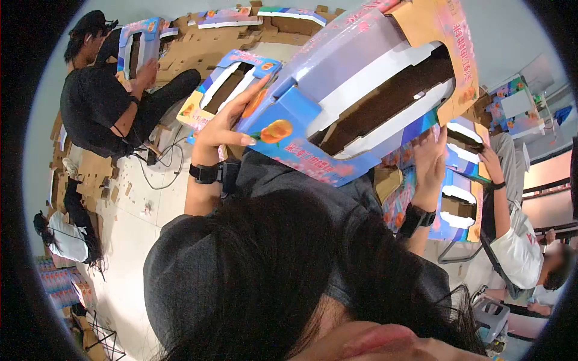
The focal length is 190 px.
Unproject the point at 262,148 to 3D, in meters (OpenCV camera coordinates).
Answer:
(-0.065, -0.047, 0.285)

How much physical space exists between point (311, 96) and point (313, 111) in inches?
0.96

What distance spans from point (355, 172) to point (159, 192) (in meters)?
1.047

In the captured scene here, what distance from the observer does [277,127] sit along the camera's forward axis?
25.5 cm

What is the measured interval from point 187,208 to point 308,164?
255 millimetres

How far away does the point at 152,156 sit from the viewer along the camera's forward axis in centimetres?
82.4

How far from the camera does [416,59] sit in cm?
17.4

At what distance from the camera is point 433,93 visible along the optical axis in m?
0.220

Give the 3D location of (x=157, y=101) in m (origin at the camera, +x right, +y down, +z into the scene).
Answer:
(-0.935, -0.495, 0.825)

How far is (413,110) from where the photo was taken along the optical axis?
25.3cm

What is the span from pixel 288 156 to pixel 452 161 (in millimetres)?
594

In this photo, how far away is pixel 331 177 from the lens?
0.379 metres

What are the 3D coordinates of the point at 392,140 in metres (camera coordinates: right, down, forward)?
(0.163, -0.070, 0.308)

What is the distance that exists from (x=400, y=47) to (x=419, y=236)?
0.366 m

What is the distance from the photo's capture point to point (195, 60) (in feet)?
3.071

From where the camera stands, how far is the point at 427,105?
24.1 cm

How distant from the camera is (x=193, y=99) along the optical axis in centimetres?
54.2

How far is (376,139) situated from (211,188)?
1.038 ft
